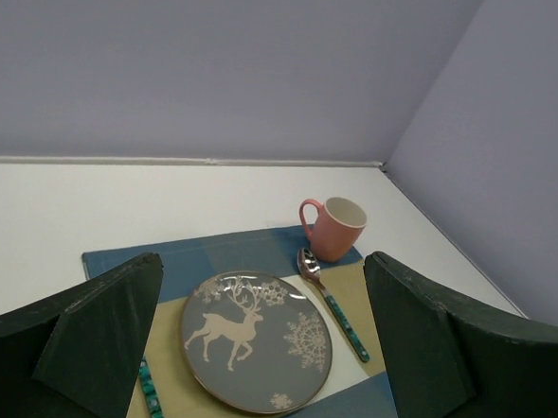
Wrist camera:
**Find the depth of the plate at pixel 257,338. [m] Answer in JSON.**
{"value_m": 0.505}

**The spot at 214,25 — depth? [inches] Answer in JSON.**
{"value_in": 25.0}

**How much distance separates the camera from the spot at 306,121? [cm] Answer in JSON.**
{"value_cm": 87.3}

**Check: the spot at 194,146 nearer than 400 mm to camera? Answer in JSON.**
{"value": false}

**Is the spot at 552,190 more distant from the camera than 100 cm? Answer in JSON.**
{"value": false}

